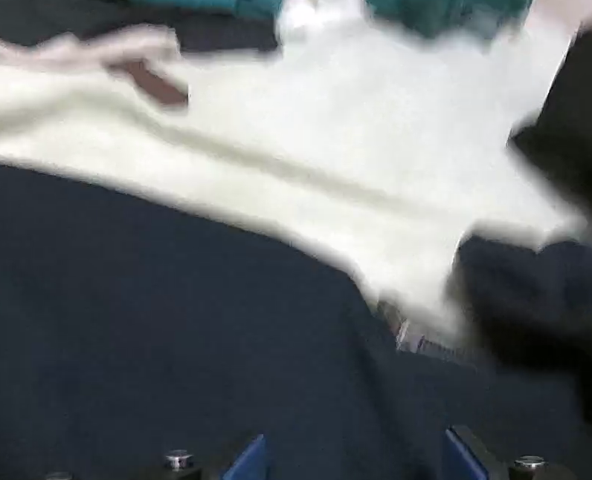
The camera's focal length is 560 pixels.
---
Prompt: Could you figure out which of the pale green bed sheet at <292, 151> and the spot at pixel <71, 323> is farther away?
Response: Comparing the spot at pixel <71, 323> and the pale green bed sheet at <292, 151>, the more distant object is the pale green bed sheet at <292, 151>.

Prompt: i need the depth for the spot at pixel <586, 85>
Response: The depth of the spot at pixel <586, 85> is 431 millimetres.

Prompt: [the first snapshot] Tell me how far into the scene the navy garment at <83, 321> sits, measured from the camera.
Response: The picture puts the navy garment at <83, 321> at a depth of 214 millimetres.

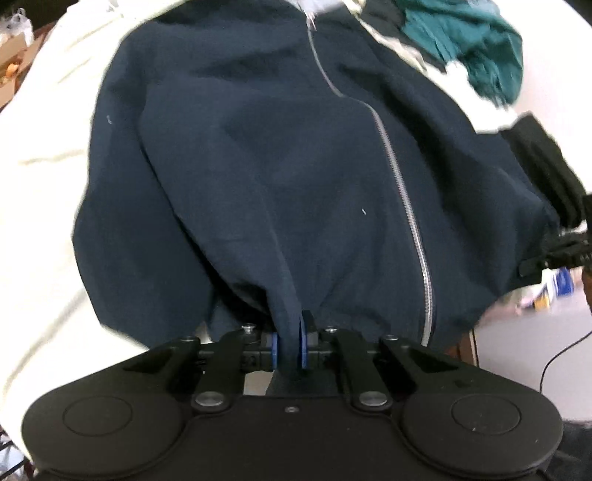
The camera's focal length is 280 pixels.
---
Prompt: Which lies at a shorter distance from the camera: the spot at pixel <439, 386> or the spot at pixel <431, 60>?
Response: Of the two, the spot at pixel <439, 386> and the spot at pixel <431, 60>, the one nearest the camera is the spot at pixel <439, 386>.

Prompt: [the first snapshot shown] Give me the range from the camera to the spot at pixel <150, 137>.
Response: The distance between the lens and the spot at pixel <150, 137> is 335 millimetres.

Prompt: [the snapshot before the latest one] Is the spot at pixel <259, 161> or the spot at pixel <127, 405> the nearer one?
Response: Of the spot at pixel <259, 161> and the spot at pixel <127, 405>, the one in front from the camera's view is the spot at pixel <127, 405>.

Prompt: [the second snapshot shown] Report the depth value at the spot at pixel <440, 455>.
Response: Along the camera's viewing axis, the spot at pixel <440, 455> is 40 millimetres out.

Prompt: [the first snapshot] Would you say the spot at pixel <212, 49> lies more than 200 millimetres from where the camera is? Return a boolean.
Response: true

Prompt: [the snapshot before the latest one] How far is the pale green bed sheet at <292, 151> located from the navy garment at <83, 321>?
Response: Measured point to point, the pale green bed sheet at <292, 151> and the navy garment at <83, 321> are 189 millimetres apart.

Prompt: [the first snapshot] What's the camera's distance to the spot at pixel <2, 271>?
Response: The spot at pixel <2, 271> lies at roughly 215 millimetres from the camera.

